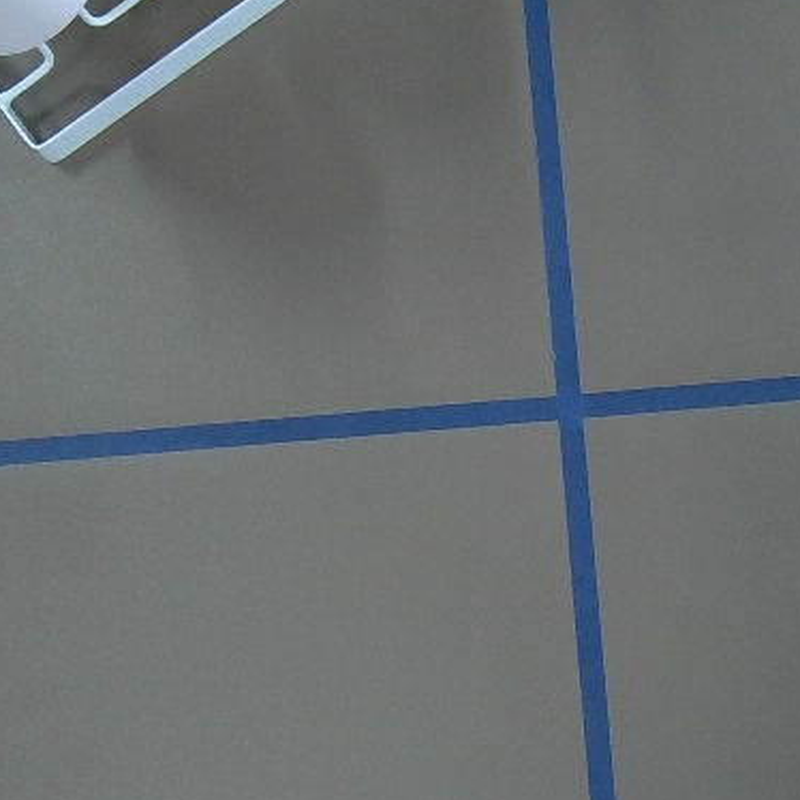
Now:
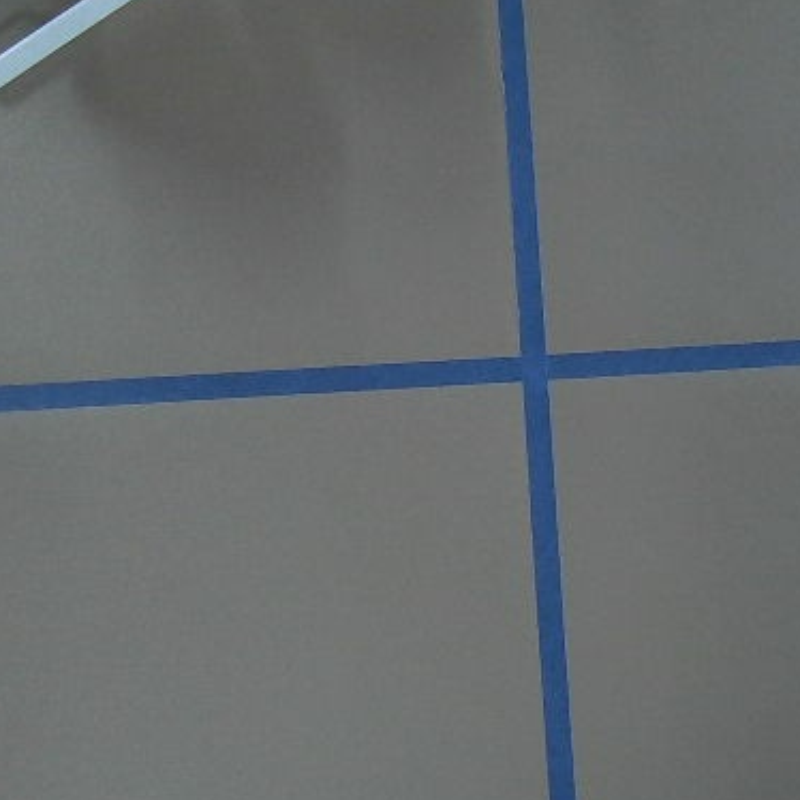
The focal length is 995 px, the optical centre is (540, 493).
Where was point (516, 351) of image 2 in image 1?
[552, 391]
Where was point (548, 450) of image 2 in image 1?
[585, 485]
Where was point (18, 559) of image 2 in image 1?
[85, 598]
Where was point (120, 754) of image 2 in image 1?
[182, 783]
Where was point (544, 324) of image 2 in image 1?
[578, 364]
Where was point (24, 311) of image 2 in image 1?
[89, 365]
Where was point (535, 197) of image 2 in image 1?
[568, 244]
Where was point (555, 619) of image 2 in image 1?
[594, 649]
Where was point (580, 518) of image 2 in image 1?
[617, 551]
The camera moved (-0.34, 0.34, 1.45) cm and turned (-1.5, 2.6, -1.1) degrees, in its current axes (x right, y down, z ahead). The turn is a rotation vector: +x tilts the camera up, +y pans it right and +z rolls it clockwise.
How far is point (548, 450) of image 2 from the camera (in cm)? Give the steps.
Same point in image 1: (585, 485)
Lens distortion: small
Corrected for the turn = (585, 485) rotated by (1.5, -2.6, 1.1) degrees = (540, 459)
Parallax in y = 459 − 450 = 9 px, too small to triangulate
Depth by eye ≈ 38.5 cm
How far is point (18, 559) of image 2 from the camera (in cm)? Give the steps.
Same point in image 1: (85, 598)
Lens distortion: small
Corrected for the turn = (85, 598) rotated by (1.5, -2.6, 1.1) degrees = (29, 564)
Parallax in x = 29 − 18 = 11 px
Pixels from centre = 29 − 540 = -511 px
Depth = (focal length × move right − pixels from centre × move ahead) / parallax = (995 × (-0.34) − (-511) × 1.45) / 11 = (-338.3 − (-740.95)) / 11 = 402.65 / 11 = 36.6 cm
